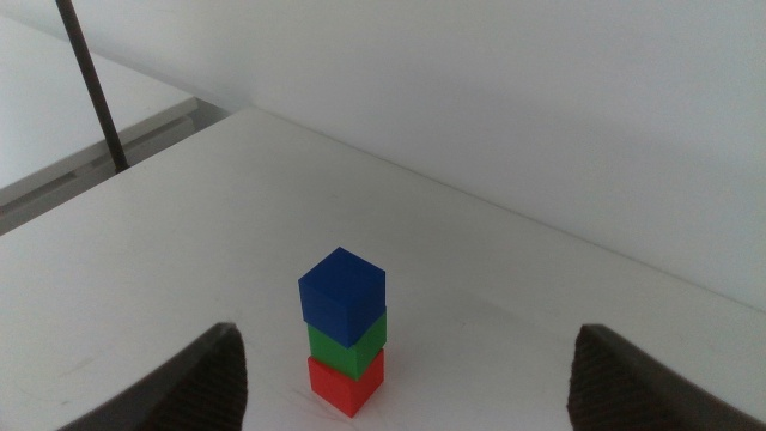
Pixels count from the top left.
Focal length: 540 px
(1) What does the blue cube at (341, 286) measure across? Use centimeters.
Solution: 7 centimeters
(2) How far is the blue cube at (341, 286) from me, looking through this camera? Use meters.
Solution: 0.42 meters
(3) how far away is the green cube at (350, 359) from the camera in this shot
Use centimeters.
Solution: 45 centimeters
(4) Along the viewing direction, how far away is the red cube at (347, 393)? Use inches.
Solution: 19 inches
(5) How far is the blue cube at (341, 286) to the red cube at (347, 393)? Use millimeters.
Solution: 118 millimeters
